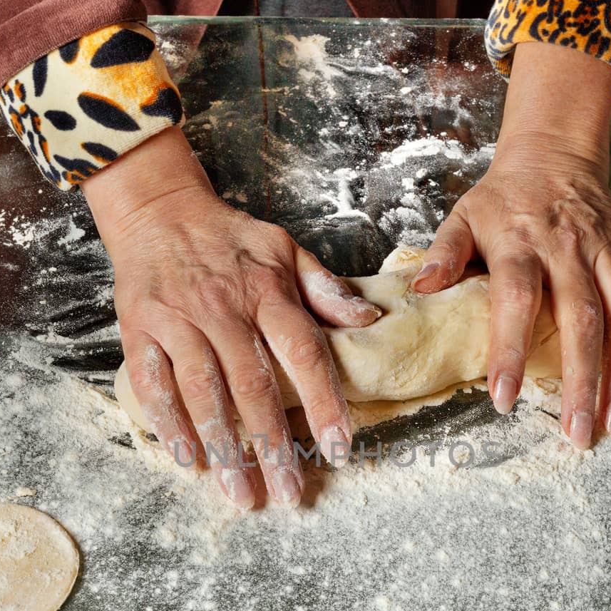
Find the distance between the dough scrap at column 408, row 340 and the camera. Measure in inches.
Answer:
About 23.6 inches from the camera.
